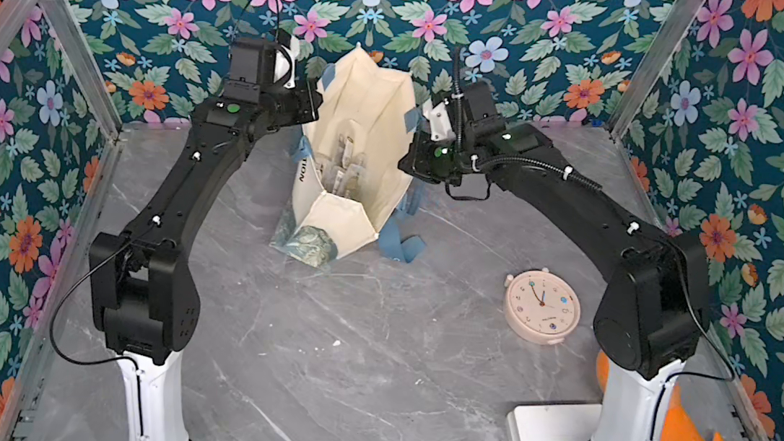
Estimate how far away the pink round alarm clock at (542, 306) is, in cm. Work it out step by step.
Edges: (542, 269), (542, 343)
Real span ≈ 13.1 cm
Apparent span = 343 - 269 = 74 px
Focal length ≈ 530 px
Depth = focal length · real span / apparent span = 530 · 13.1 / 74 = 93.8 cm
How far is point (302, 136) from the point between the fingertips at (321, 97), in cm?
9.6
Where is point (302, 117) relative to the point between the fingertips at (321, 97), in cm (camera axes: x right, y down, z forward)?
-2.6, 4.3, -9.1
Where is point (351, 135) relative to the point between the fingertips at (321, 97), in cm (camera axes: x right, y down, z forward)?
5.5, 4.7, 21.9
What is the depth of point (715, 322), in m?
0.968
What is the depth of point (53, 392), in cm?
87.1
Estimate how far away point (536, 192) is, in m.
0.617
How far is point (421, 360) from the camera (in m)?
0.895
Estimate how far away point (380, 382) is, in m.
0.869
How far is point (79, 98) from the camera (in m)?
1.155
